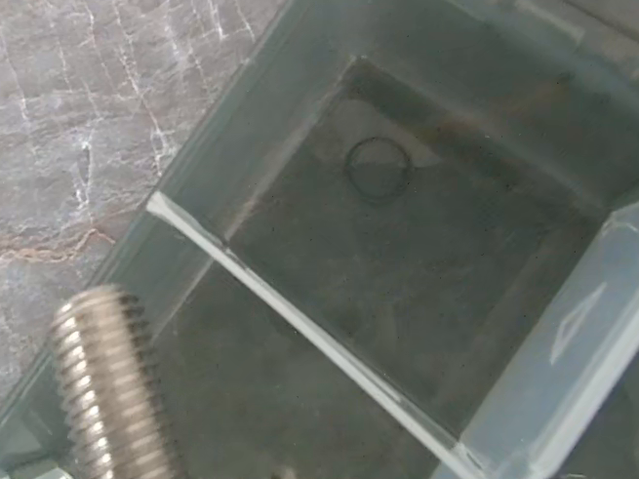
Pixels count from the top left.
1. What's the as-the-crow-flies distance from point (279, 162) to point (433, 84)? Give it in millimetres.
Around 41 millimetres.
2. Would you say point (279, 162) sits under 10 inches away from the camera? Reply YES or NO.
YES.
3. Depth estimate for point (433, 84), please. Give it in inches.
6.6 inches from the camera.
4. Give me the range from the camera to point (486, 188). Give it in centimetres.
About 16.9 centimetres.
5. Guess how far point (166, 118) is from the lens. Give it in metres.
Roughly 0.176 metres from the viewpoint.
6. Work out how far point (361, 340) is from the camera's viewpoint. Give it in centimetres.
It's roughly 16.4 centimetres from the lens.
